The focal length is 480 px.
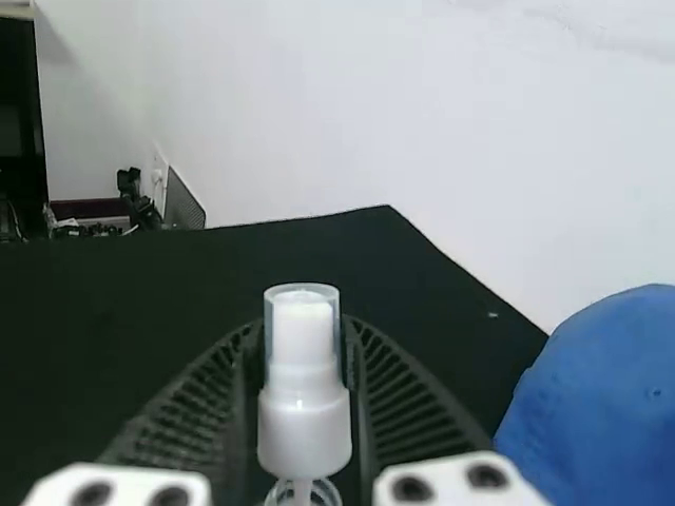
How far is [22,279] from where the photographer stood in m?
0.317

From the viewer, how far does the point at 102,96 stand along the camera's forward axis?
4.970 feet

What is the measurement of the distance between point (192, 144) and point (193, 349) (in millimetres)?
977

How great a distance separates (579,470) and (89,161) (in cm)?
173.2

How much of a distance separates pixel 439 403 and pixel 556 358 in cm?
17.2

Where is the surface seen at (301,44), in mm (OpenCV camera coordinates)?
(-45, -306, 722)

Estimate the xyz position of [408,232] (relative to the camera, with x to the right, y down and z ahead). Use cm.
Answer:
(8.0, -1.6, 49.1)

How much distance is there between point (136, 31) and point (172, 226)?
587 millimetres

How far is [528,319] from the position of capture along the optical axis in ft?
1.355

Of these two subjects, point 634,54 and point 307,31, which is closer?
point 634,54

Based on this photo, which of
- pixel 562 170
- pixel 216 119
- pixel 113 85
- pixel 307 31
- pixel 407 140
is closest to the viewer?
pixel 562 170

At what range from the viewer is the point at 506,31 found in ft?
1.423

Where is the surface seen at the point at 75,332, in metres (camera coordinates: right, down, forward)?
(-0.154, 0.051, 0.290)

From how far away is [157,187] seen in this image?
4.834 feet

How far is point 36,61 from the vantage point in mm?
1400

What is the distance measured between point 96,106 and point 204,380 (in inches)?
65.69

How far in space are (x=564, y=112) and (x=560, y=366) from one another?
245 millimetres

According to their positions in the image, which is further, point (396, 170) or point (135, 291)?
point (396, 170)

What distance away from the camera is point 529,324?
0.405m

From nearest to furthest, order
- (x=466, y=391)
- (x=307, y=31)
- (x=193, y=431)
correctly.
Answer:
(x=193, y=431) → (x=466, y=391) → (x=307, y=31)

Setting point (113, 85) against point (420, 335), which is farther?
point (113, 85)

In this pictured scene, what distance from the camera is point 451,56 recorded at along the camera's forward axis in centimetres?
48.7

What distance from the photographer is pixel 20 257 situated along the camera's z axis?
33.6 cm
